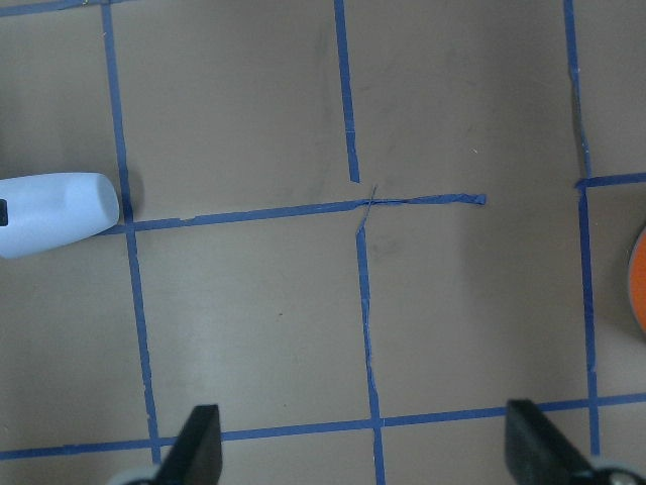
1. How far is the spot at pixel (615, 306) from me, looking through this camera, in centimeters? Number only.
50.4
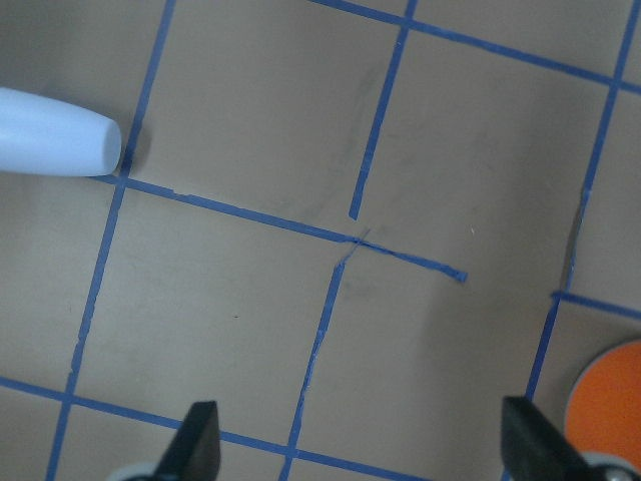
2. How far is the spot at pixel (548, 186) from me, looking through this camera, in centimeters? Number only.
49.9
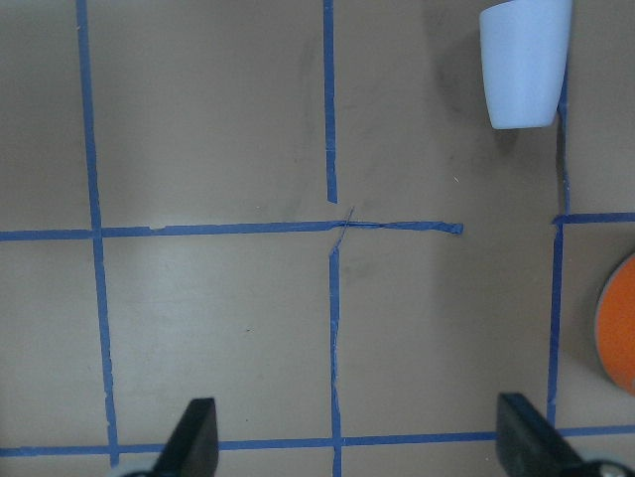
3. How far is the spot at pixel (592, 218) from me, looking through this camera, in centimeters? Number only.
48.4
